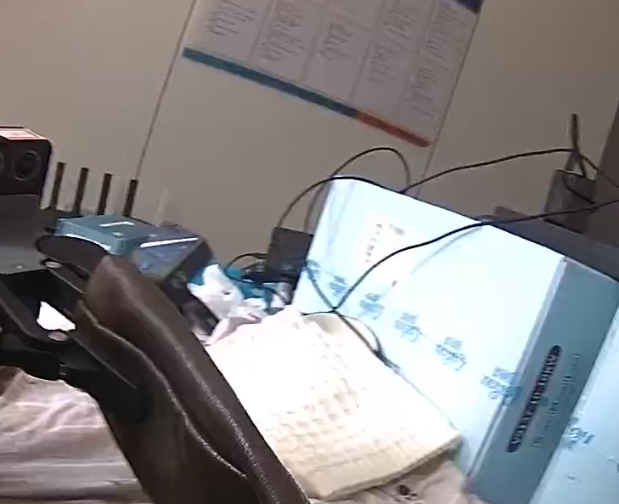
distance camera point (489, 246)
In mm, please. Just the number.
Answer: 644
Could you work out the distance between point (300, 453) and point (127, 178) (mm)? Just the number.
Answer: 1828
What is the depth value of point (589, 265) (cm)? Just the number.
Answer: 62.6
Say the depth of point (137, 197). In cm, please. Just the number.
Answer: 226.1
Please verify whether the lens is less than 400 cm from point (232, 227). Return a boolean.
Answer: true
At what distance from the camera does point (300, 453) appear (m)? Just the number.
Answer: 0.578
